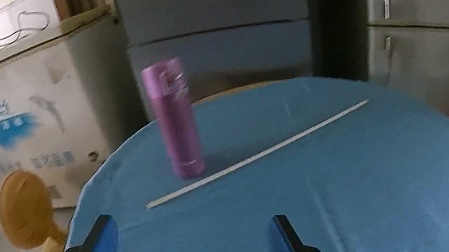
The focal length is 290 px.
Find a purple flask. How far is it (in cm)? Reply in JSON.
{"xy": [175, 120], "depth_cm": 46.7}
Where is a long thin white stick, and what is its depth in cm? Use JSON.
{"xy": [257, 156], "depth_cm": 53.4}
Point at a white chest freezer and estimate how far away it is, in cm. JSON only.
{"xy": [22, 124], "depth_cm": 107.8}
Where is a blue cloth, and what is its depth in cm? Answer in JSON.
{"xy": [355, 246], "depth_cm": 33.0}
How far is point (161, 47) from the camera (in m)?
0.827
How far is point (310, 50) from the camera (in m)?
0.794
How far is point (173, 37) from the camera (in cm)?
80.7
